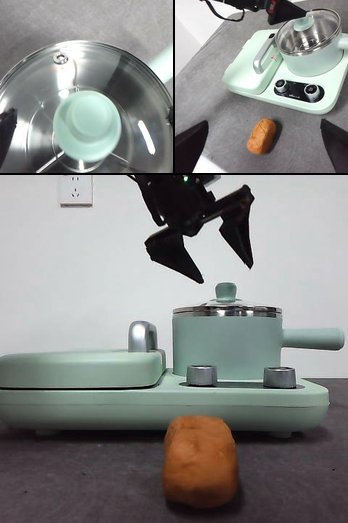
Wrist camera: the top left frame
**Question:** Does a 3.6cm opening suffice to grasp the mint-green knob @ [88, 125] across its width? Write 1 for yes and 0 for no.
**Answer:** 0

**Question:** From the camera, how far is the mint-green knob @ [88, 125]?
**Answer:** 5.5in

